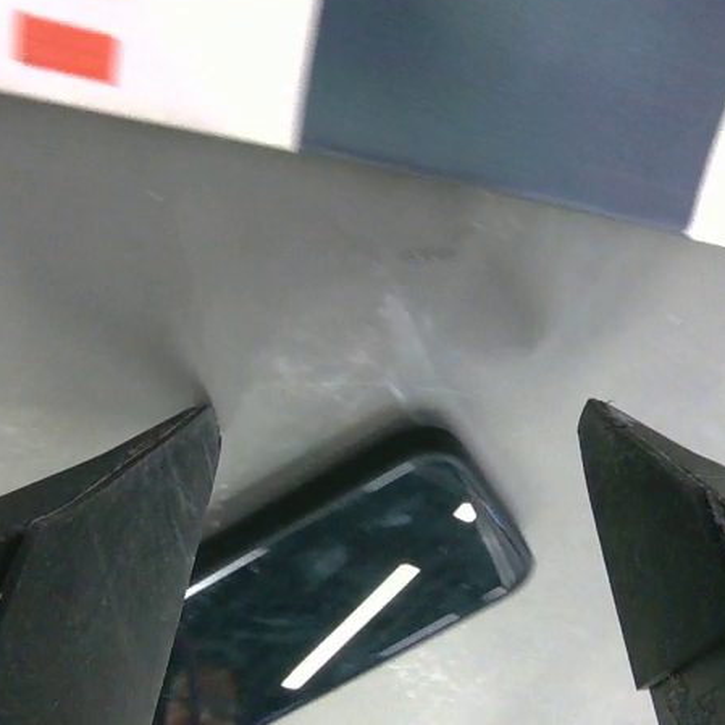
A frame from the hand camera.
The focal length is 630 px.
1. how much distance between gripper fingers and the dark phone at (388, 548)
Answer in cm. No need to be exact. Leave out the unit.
5
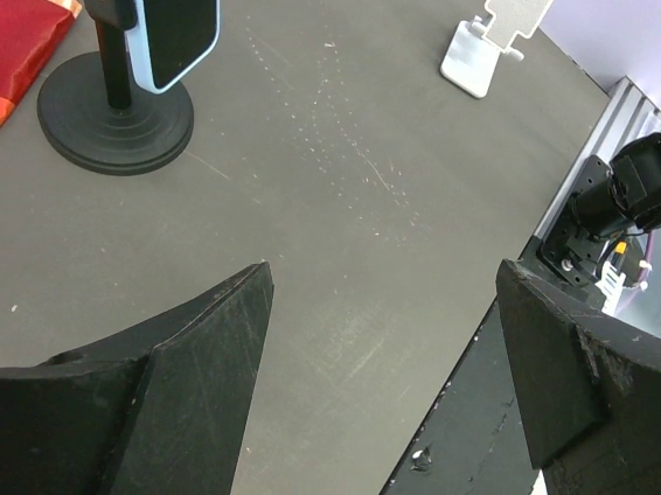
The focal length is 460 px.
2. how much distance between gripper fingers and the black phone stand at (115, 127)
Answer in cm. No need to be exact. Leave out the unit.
31
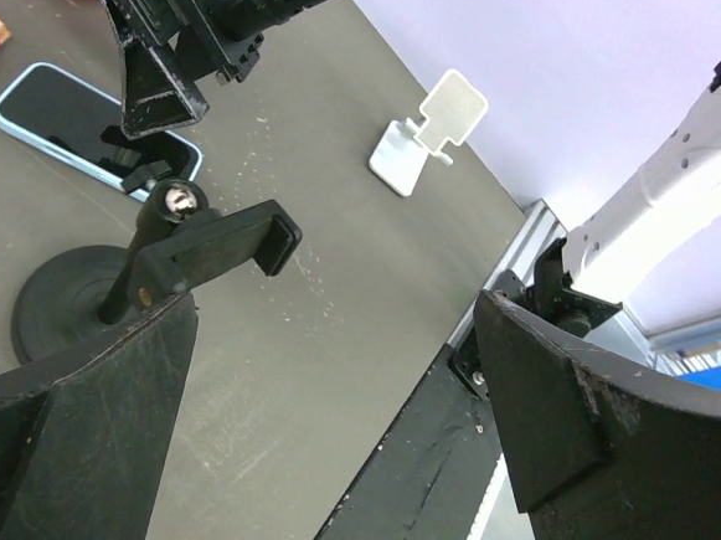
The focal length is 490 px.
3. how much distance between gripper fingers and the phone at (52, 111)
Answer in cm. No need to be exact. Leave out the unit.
34
